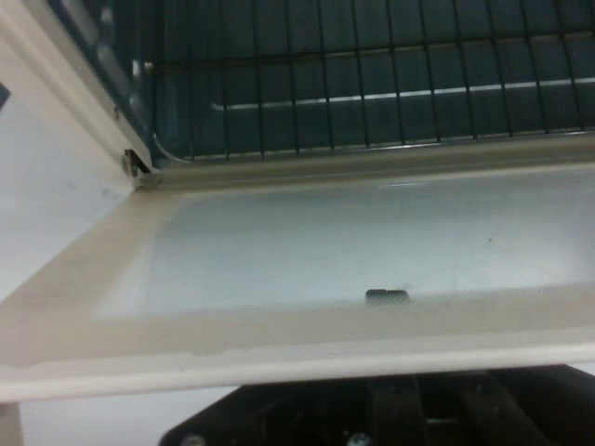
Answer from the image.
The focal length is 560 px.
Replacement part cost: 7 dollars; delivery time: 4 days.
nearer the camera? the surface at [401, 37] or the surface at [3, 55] surface at [3, 55]
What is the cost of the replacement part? The replacement part costs 7 dollars.
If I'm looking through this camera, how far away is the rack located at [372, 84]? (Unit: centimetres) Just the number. 41.0
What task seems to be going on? Opening or closing a toaster oven door
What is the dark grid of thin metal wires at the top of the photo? A wire oven rack
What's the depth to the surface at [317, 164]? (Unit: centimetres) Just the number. 36.6
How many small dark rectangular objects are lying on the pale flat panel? One
